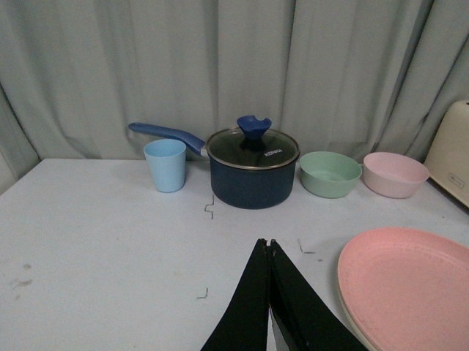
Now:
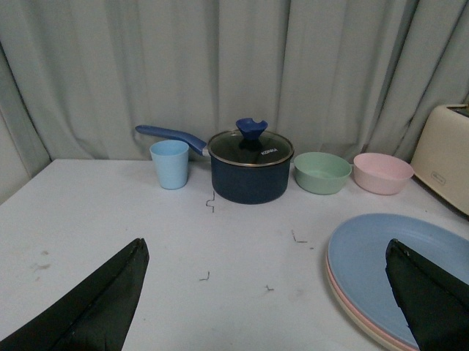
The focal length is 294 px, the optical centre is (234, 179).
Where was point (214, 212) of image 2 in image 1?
[213, 218]
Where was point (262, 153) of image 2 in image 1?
[266, 154]
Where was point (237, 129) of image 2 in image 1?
[238, 127]
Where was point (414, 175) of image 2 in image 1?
[429, 178]
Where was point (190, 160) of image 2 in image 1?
[188, 160]
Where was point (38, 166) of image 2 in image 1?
[25, 166]
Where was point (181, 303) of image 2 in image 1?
[176, 327]
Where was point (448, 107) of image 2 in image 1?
[467, 103]
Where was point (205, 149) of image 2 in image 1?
[204, 149]
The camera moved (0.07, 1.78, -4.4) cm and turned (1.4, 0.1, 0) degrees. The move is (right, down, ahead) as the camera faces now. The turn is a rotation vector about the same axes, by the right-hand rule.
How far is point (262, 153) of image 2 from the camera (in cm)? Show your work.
In image 1: (266, 154)
Lens distortion: small
With the camera's turn undone = (266, 154) rotated by (-1.4, -0.1, 0) degrees = (265, 161)
Disparity in y = 161 − 153 = 8 px, too small to triangulate
Depth ≈ 54.6 cm
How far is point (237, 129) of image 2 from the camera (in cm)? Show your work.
In image 1: (238, 127)
Lens distortion: small
With the camera's turn undone = (238, 127) rotated by (-1.4, -0.1, 0) degrees = (237, 134)
Disparity in y = 134 − 129 = 5 px, too small to triangulate
Depth ≈ 62.7 cm
